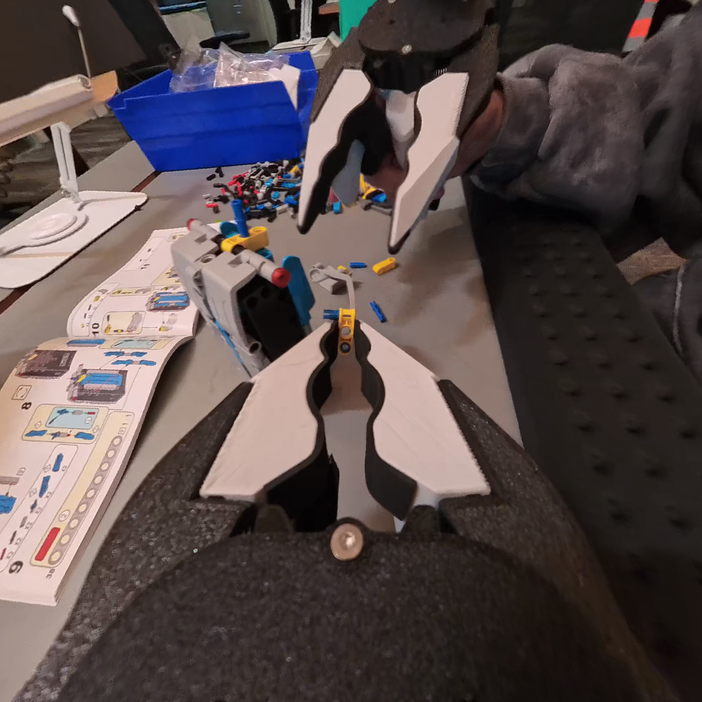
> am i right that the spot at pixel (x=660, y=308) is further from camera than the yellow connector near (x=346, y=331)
Yep.
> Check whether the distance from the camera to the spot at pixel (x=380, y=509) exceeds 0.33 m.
Nope.
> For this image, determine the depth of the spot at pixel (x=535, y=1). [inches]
37.8 in.
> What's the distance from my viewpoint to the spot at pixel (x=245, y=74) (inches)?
18.5 in.
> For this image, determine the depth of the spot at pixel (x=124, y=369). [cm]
22.9 cm.
